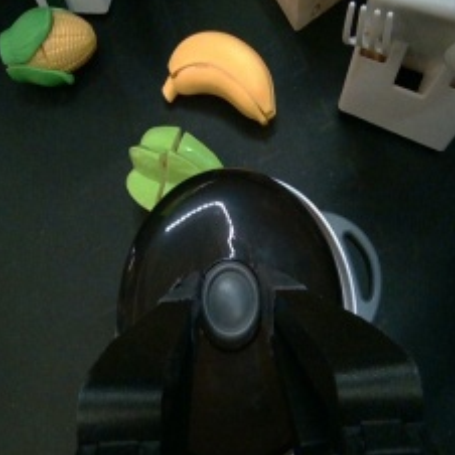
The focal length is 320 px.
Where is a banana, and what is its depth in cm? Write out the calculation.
Pixel: (224, 75)
Edges: (170, 60), (272, 85)
Size in pixels = √((272 − 170)² + (85 − 60)²) = 105 px
Physical size ≈ 7.8 cm
Distance from the camera = focal length × physical size / size in pixels = 320 × 7.8 / 105 = 23.8 cm
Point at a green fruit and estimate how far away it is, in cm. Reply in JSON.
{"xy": [166, 160], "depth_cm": 20.2}
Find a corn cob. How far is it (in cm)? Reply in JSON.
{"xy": [49, 43], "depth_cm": 24.6}
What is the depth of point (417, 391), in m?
0.071
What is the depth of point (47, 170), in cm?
25.6
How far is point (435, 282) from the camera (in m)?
0.190
